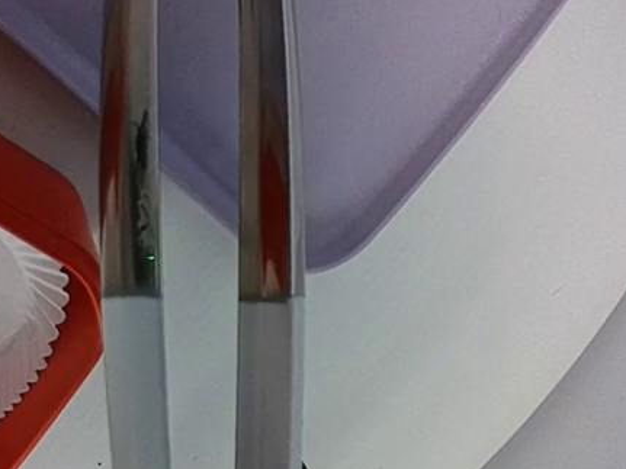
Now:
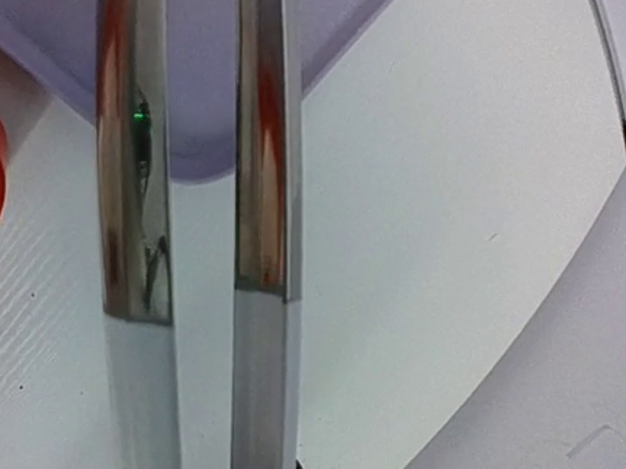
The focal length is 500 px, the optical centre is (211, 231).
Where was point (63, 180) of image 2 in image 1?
hidden
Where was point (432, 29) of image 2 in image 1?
[529, 84]
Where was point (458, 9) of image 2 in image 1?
[553, 61]
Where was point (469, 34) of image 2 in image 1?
[560, 87]
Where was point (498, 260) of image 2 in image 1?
[556, 309]
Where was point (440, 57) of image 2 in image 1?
[533, 113]
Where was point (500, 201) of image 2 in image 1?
[566, 253]
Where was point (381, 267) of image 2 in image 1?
[453, 327]
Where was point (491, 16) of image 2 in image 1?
[581, 67]
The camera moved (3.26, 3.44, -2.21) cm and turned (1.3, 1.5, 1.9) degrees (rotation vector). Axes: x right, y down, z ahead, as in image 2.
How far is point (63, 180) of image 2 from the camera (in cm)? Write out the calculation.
Same point in image 1: hidden, so can't triangulate
Depth by eye ≈ 19.6 cm
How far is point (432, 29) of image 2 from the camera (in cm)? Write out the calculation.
Same point in image 1: (529, 84)
Lens distortion: too large to triangulate
Depth by eye ≈ 23.7 cm
